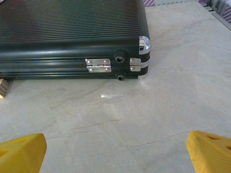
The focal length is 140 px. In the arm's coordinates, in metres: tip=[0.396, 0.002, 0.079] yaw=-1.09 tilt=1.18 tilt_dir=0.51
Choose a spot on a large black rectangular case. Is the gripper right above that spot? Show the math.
Large black rectangular case: pixel (72, 32)
Going straight down, the gripper lands at: (120, 165)
Offset right in the picture ≈ -0.056 m
Offset up in the picture ≈ 0.142 m
Picture right, in the arm's axes = (cos(yaw), sin(yaw)) = (cos(-1.09), sin(-1.09)) = (0.462, -0.887)
Picture up, in the arm's axes = (-sin(yaw), cos(yaw)) = (0.887, 0.462)
Move = offset right × picture right + offset up × picture up = -0.056 × (0.462, -0.887) + 0.142 × (0.887, 0.462) = (0.100, 0.115) m
Target = tip + move = (0.396, 0.002) + (0.100, 0.115) = (0.496, 0.117) m
Length of the move = √(0.100² + 0.115²) = 0.152 m
Lined up (within 0.02 m)? 0.152 ≥ 0.02, so no
